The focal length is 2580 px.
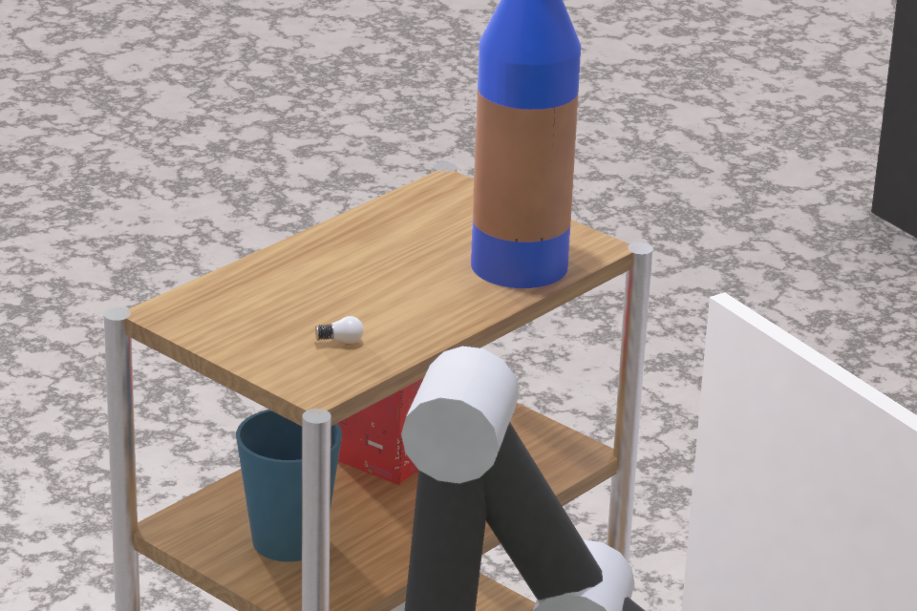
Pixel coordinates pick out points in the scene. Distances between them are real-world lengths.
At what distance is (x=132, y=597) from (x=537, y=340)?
2.600m

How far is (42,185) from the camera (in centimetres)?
508.0

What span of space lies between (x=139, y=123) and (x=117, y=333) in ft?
11.423

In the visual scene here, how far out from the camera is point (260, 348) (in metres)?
1.880

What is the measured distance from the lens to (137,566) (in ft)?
6.637

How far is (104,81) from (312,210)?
0.759m

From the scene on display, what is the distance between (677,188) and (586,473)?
3096 millimetres

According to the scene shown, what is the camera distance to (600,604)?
1709mm

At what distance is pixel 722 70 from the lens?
5.696m

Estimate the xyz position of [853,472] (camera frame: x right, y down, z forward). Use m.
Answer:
(0.382, 0.161, 2.492)

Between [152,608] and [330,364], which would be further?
[152,608]

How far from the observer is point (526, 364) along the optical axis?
451.9 cm

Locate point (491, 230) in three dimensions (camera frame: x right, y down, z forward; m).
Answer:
(0.025, -0.057, 1.961)

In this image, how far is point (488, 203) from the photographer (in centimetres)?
195.3

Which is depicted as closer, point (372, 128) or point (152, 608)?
point (152, 608)

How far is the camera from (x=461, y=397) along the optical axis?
5.235 feet

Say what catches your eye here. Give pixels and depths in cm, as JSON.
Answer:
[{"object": "bulb", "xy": [341, 330], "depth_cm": 188.0}]

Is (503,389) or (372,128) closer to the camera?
(503,389)
